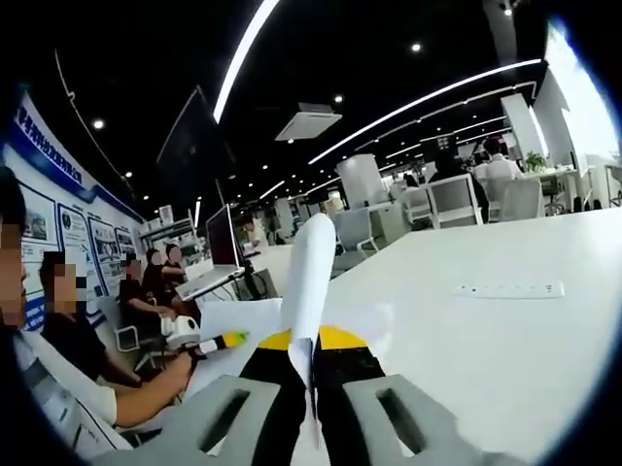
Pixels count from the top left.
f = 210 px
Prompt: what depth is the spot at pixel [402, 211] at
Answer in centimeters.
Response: 334 cm

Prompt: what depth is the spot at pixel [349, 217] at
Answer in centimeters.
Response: 256 cm

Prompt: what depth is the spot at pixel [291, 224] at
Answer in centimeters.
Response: 535 cm

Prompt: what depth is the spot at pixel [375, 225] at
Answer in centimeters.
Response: 373 cm

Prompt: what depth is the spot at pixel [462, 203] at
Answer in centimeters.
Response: 144 cm

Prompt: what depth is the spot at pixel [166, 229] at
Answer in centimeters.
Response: 400 cm

